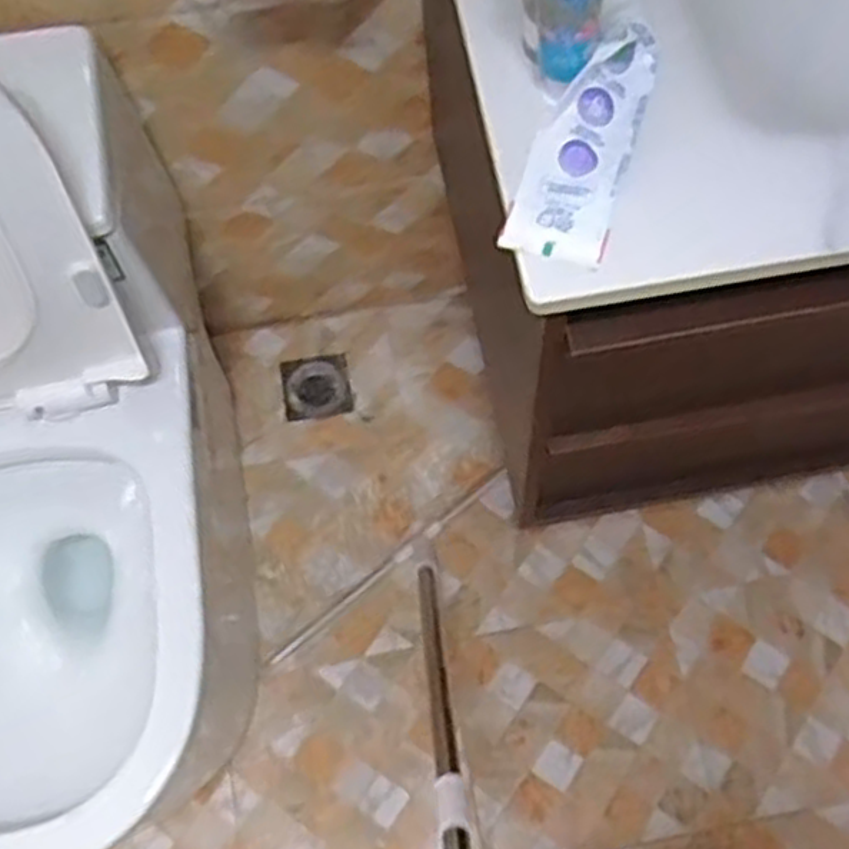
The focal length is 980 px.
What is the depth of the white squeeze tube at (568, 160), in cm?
55.6
